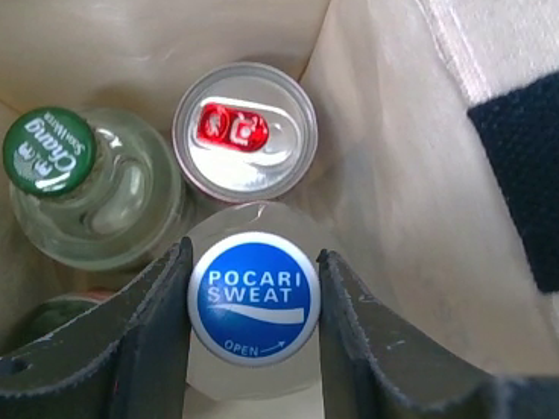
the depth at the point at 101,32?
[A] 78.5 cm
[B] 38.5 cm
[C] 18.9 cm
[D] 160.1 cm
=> [C]
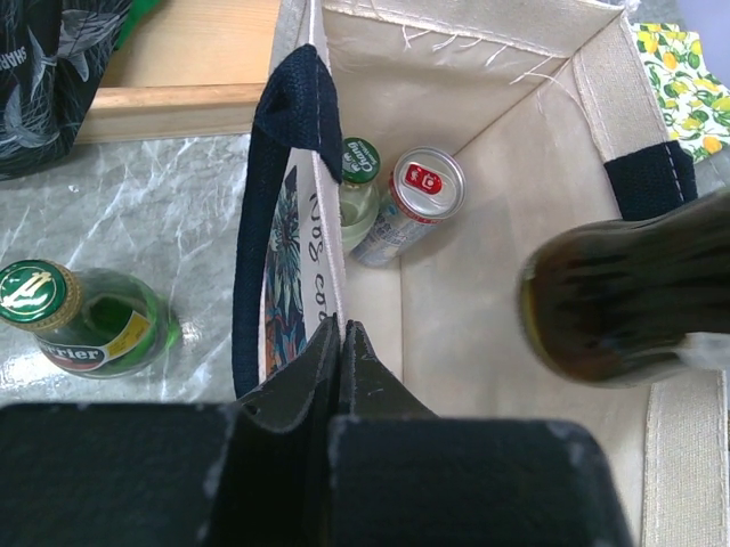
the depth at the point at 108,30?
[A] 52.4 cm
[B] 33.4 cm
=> [B]
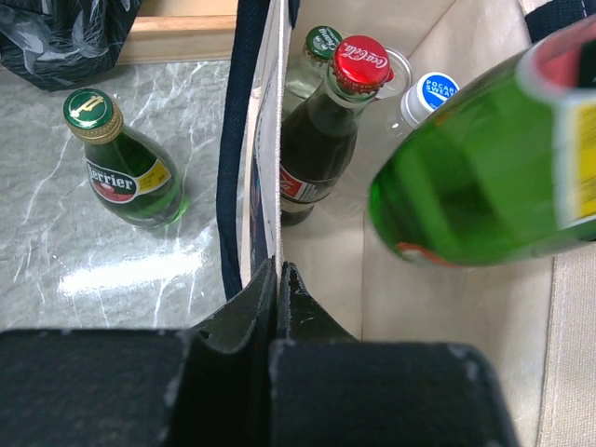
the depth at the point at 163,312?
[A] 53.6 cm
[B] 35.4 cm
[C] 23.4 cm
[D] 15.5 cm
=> [B]
